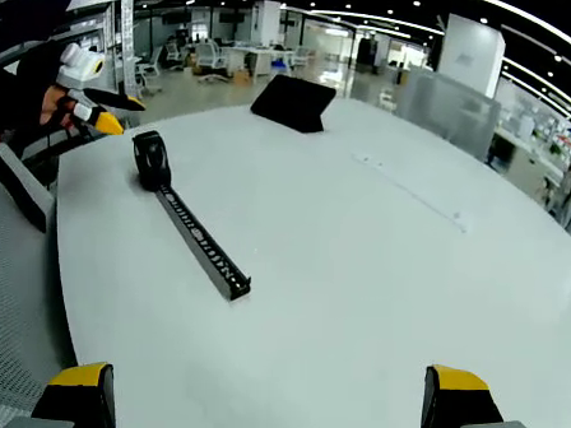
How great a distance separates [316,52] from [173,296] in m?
5.895

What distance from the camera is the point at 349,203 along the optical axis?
0.420m

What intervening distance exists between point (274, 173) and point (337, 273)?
0.735 ft

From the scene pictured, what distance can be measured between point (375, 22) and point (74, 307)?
22.076ft

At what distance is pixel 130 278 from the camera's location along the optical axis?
26.4 centimetres

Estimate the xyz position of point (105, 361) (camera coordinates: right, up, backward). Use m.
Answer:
(-0.166, -0.134, -0.181)

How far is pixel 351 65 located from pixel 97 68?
5633 millimetres

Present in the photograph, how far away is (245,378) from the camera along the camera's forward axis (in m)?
0.198

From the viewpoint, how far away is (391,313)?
26.7 cm

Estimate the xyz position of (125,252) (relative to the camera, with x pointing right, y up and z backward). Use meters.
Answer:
(-0.199, -0.046, -0.292)

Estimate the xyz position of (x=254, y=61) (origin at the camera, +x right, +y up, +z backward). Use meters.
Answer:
(-0.501, 2.663, -4.147)

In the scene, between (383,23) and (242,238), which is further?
(383,23)

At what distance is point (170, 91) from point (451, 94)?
12.457 feet

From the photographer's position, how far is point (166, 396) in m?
0.172

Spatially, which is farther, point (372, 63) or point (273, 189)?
point (372, 63)

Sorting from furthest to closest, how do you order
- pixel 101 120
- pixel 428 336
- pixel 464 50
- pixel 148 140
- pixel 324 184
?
1. pixel 464 50
2. pixel 324 184
3. pixel 148 140
4. pixel 101 120
5. pixel 428 336

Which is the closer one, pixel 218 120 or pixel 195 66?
pixel 218 120

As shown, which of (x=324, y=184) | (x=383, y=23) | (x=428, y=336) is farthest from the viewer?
(x=383, y=23)

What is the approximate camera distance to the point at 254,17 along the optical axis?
15.269 ft

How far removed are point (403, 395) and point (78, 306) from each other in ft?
1.144

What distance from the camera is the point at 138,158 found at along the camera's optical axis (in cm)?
39.0

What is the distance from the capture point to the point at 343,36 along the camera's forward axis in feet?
16.272

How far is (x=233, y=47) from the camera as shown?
13.743 feet
